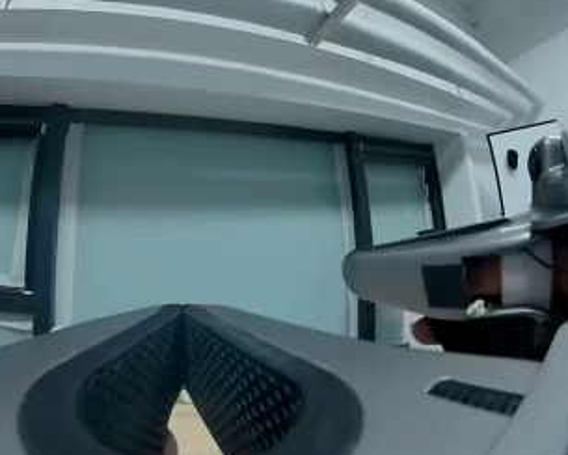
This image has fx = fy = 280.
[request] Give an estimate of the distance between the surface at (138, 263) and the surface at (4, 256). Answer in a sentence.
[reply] Between the surface at (138, 263) and the surface at (4, 256), the distance is 23.7 inches.
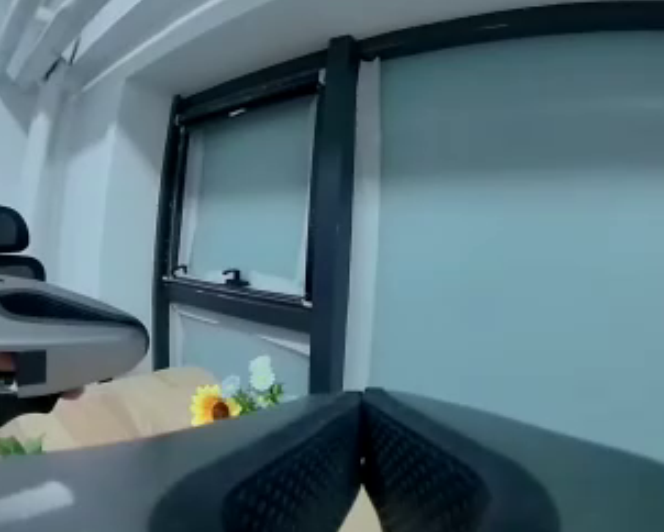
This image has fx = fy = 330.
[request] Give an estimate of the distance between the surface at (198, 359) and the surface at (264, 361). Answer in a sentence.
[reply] Between the surface at (198, 359) and the surface at (264, 361), the distance is 40.4 inches.
